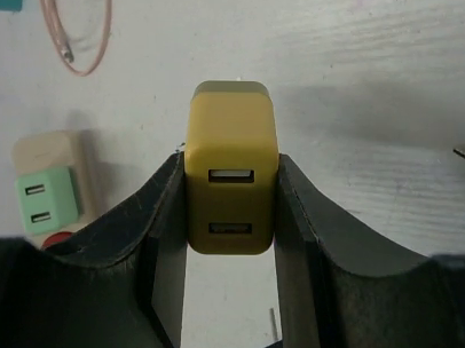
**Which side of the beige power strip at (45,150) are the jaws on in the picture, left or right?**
right

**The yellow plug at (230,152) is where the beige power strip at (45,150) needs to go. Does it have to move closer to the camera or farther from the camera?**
closer

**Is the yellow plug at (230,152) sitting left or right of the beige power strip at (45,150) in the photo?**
right

